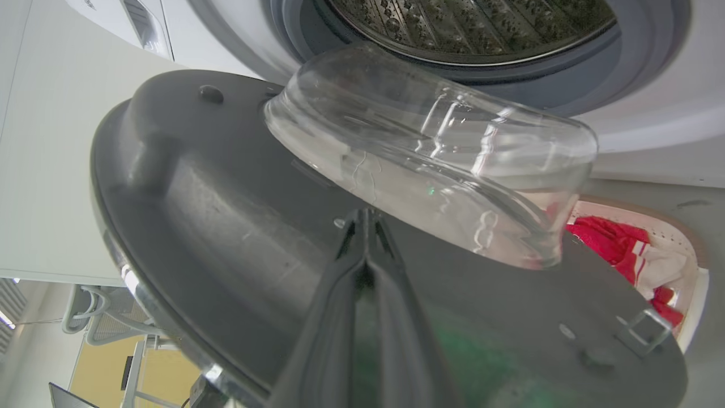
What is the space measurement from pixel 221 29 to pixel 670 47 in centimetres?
40.2

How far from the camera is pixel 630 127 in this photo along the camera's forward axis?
30.2 cm

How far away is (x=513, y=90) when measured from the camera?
0.360 m

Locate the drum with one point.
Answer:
(470, 22)

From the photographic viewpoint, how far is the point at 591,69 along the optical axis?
264mm

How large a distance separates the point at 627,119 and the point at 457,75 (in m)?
0.217

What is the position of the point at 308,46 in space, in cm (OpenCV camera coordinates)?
(-6.0, -18.2, 32.6)

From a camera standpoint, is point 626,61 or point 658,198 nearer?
point 626,61

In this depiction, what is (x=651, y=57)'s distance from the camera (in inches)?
7.97

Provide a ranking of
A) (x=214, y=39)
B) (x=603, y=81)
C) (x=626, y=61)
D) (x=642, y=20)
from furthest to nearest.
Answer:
(x=214, y=39), (x=603, y=81), (x=626, y=61), (x=642, y=20)

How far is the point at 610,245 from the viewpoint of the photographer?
0.480 meters

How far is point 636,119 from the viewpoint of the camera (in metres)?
0.285

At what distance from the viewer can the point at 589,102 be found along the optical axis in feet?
0.939

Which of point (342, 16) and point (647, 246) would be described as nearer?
point (342, 16)

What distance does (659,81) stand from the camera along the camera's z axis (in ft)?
0.738

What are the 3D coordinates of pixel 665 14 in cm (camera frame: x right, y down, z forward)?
(19.2, -11.8, 16.3)

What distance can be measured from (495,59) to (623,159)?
22.5 cm

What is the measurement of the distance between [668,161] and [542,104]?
0.193 metres
